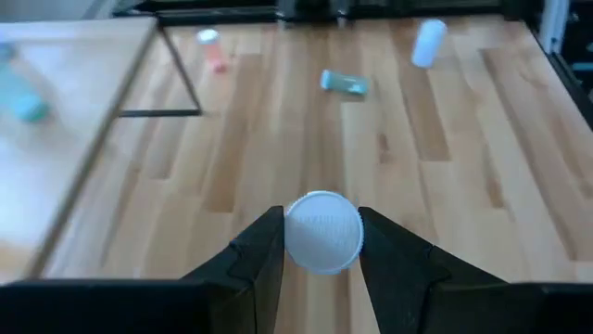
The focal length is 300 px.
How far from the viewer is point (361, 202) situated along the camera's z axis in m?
0.34

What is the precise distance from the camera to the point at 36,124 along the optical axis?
0.792 ft

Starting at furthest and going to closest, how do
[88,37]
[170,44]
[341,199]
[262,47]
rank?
1. [262,47]
2. [170,44]
3. [88,37]
4. [341,199]

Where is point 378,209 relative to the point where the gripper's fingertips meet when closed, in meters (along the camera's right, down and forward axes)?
(0.080, 0.026, 0.228)

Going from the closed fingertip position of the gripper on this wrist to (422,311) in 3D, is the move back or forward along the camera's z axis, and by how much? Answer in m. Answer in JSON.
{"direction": "back", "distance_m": 0.047}

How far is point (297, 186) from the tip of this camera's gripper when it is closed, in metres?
0.25

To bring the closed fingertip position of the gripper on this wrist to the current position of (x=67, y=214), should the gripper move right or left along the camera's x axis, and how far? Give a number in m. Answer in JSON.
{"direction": "left", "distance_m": 0.168}

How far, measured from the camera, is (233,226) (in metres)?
0.34

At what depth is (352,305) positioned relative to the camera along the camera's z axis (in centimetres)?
28.6

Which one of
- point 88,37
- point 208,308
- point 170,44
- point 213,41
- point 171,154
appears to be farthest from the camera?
point 213,41

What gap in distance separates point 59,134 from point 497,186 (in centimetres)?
43.3

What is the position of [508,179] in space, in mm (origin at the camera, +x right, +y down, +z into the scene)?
(244, 12, 345)

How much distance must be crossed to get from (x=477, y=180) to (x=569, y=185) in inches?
3.90

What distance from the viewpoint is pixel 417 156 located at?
371mm

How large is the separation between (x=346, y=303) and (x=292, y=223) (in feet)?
0.75

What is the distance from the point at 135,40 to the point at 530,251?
44.9cm

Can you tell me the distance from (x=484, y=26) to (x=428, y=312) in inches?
22.88

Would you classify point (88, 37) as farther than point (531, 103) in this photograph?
No

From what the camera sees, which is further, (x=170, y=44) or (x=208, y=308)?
(x=170, y=44)

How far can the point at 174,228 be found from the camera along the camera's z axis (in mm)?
340

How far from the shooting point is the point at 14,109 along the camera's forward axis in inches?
9.37

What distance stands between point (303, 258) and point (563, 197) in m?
0.38

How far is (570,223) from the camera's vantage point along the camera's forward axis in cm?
31.4

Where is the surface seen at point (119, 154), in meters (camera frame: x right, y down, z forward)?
(-0.241, -0.020, 0.403)

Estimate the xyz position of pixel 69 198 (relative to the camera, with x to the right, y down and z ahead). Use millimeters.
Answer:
(-159, 20, 206)

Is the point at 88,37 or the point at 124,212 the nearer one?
the point at 88,37

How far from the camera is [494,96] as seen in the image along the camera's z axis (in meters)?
0.41
